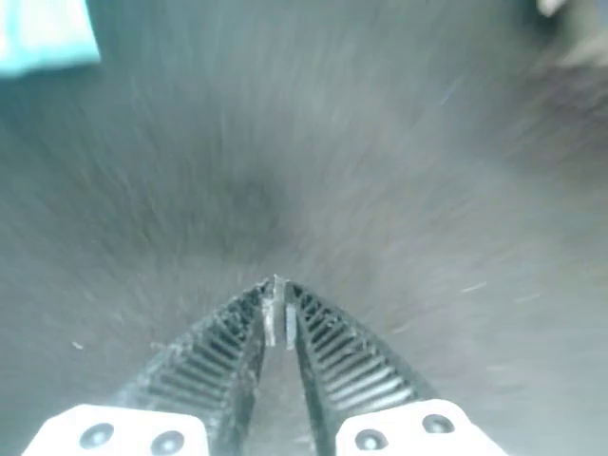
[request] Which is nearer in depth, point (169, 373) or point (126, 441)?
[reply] point (126, 441)
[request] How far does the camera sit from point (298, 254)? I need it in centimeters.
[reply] 15.2
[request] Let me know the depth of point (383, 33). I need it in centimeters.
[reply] 14.5
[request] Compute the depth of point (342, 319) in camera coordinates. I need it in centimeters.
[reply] 11.3
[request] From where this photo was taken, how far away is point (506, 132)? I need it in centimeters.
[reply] 15.4
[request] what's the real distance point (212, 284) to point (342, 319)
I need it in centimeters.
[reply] 5.7
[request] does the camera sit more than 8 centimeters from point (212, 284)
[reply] yes
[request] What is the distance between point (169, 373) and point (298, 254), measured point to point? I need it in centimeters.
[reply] 6.9
